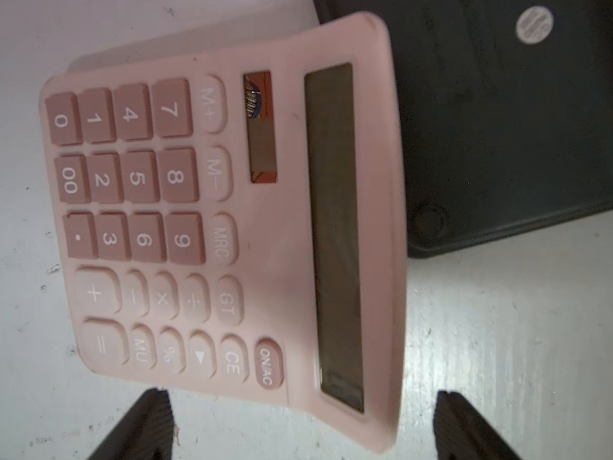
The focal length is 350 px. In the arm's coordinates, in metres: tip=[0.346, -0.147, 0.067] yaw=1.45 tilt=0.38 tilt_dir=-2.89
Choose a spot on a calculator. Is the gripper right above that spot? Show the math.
Calculator: pixel (227, 172)
Where the gripper would land: (329, 375)
Error right in the picture ~ -0.034 m
Error up in the picture ~ 0.060 m
Picture right, in the arm's axes = (cos(yaw), sin(yaw)) = (cos(1.45), sin(1.45)) = (0.121, 0.993)
Picture up, in the arm's axes = (-sin(yaw), cos(yaw)) = (-0.993, 0.121)
Move = error right * picture right + error up * picture up = -0.034 * (0.121, 0.993) + 0.060 * (-0.993, 0.121) = (-0.064, -0.027) m
New position = tip + move = (0.346, -0.147) + (-0.064, -0.027) = (0.282, -0.174) m
Length of the move = sqrt((-0.064)**2 + (-0.027)**2) = 0.069 m
Lined up (within 0.02 m)? 0.069 >= 0.02, so no
